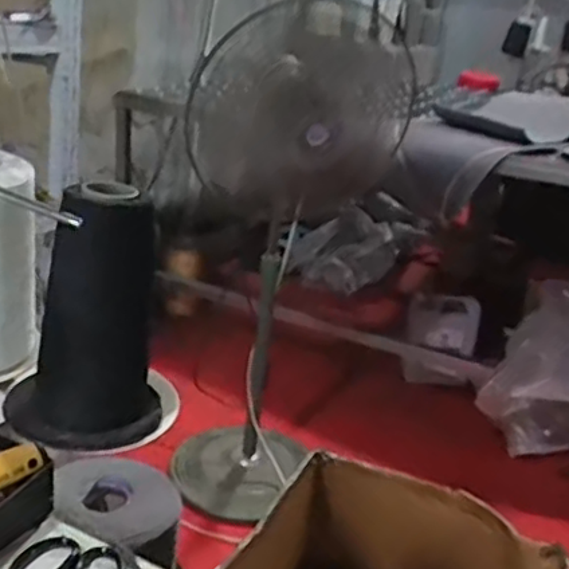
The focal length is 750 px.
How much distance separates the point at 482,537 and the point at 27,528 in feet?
2.26

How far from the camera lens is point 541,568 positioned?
104.8 centimetres

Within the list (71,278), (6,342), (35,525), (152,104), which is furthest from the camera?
(152,104)

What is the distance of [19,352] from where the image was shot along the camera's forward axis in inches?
23.36

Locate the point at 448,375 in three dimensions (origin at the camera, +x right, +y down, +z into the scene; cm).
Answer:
(56.0, 30.8, 257.1)

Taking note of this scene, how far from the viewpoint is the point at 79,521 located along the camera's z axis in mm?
986

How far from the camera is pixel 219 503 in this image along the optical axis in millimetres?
2076

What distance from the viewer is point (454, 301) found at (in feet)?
8.59

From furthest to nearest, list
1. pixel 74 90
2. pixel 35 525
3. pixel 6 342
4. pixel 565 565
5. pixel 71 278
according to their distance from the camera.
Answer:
pixel 74 90 > pixel 565 565 > pixel 35 525 > pixel 6 342 > pixel 71 278

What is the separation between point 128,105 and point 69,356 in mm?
2113

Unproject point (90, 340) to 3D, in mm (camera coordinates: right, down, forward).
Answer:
(-133, 38, 517)

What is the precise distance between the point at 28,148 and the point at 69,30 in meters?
0.89

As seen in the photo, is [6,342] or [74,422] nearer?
[74,422]

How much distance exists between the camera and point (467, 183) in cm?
191.6

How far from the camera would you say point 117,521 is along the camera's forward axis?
1.02 meters

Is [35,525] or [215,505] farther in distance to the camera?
[215,505]

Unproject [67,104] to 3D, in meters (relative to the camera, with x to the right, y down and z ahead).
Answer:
(-0.553, -0.461, 1.919)

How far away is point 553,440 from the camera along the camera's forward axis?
2.30 metres

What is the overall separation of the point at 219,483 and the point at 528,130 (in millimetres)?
1379

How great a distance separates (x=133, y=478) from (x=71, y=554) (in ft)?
1.30

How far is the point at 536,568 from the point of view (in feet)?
3.46

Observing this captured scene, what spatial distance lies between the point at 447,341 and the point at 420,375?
0.15 m

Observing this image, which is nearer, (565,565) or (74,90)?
(565,565)
